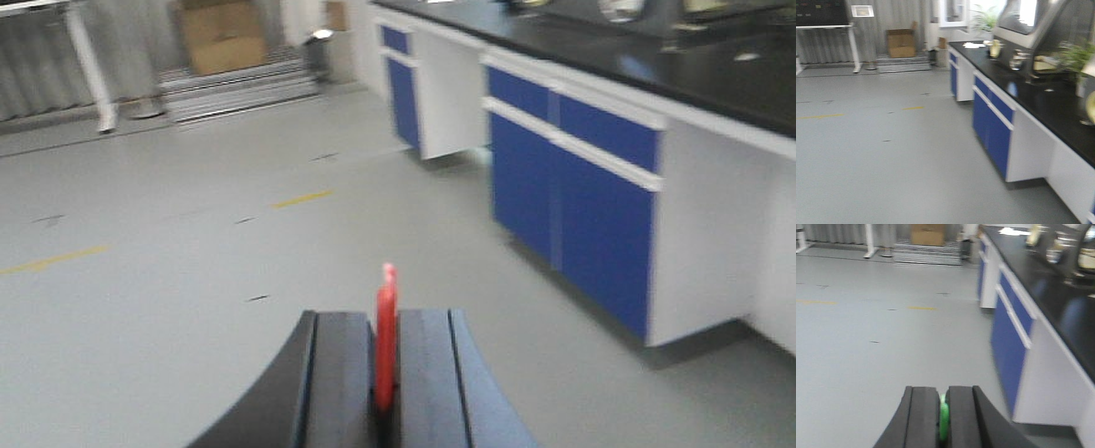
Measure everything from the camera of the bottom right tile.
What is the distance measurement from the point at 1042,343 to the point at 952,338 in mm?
1089

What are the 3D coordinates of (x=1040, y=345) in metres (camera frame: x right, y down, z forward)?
(0.400, 0.039, 1.220)

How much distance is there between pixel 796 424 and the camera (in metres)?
1.425

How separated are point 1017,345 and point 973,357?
66.9 cm

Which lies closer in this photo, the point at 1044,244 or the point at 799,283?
the point at 1044,244

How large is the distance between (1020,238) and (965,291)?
43.87 inches

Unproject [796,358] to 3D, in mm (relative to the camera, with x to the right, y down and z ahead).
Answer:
(-966, 148, 1871)

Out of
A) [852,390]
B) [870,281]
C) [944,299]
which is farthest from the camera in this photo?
[870,281]

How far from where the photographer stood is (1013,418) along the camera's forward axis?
4.721 feet

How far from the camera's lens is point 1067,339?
0.852 m

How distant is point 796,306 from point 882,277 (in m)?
1.116

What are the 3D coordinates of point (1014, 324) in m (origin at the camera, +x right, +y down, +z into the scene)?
(0.347, -0.057, 1.456)

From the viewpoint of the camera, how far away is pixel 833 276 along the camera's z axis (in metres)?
3.313

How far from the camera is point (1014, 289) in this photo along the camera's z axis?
57.63 inches

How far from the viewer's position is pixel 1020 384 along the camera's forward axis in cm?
134.0

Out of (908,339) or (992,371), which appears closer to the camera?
(992,371)

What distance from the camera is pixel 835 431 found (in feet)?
4.598

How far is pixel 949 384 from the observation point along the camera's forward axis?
1760 millimetres

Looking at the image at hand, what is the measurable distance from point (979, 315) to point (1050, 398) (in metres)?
1.383

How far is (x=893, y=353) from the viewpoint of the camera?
200.5cm

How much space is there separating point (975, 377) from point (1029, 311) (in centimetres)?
73.4

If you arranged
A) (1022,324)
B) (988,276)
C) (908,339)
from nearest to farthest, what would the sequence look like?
1. (1022,324)
2. (908,339)
3. (988,276)

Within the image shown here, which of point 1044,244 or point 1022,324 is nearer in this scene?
point 1022,324
